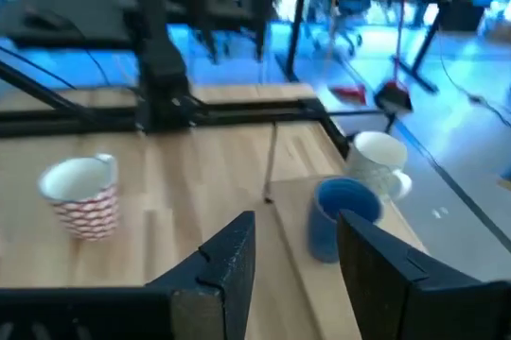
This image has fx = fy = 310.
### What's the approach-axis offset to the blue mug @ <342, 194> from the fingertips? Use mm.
I'd say 278 mm.

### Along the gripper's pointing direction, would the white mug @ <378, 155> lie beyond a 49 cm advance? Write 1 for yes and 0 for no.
0

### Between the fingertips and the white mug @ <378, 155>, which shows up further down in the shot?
The fingertips are further down in the shot.

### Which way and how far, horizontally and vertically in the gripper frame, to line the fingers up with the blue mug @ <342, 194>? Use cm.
In the gripper's frame, pointing the fingers straight at the blue mug @ <342, 194> calls for a shift of 8.6 cm to the right and 11.8 cm down.

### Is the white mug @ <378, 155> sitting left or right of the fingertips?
Going by the photo, right.

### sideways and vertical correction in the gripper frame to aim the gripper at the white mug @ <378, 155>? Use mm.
Go 159 mm to the right and 91 mm down.

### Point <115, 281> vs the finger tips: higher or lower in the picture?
Point <115, 281> is lower in the picture.

